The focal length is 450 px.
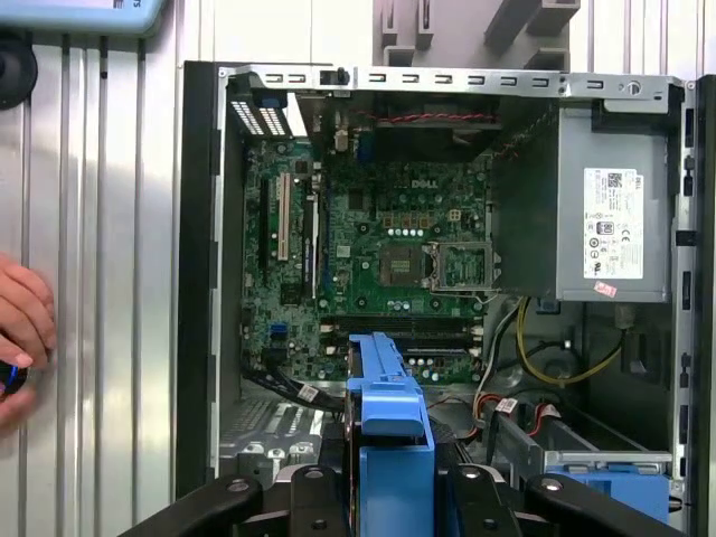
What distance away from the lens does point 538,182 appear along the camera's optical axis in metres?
0.344

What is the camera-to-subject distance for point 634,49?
47.4cm

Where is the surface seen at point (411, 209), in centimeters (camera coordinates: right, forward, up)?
(5.7, 45.0, 6.5)

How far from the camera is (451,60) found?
46.4 centimetres

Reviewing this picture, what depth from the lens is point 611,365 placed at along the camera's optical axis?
1.296ft

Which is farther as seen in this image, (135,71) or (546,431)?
(135,71)

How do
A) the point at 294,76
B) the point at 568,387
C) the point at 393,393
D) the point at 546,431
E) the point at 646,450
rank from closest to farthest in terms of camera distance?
the point at 393,393, the point at 294,76, the point at 646,450, the point at 546,431, the point at 568,387

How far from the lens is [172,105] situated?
469 mm

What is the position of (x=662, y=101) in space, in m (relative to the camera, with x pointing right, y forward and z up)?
(0.210, 0.299, 0.118)

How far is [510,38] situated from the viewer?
1.491 feet

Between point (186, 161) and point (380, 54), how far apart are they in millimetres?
267

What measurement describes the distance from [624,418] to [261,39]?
507mm

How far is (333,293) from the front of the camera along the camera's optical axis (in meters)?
0.449

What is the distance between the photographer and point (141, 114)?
47.0cm

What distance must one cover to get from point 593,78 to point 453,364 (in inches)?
10.93

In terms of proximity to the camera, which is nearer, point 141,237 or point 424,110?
point 424,110

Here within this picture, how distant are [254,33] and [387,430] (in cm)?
47.1

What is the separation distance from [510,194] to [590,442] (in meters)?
0.218

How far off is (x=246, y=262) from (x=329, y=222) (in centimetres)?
9.3

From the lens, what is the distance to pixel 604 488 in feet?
0.989

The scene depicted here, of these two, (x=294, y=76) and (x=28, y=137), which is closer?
(x=294, y=76)

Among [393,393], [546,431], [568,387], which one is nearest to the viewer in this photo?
[393,393]

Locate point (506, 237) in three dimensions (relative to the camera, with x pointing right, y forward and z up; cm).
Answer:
(14.0, 41.2, 3.3)
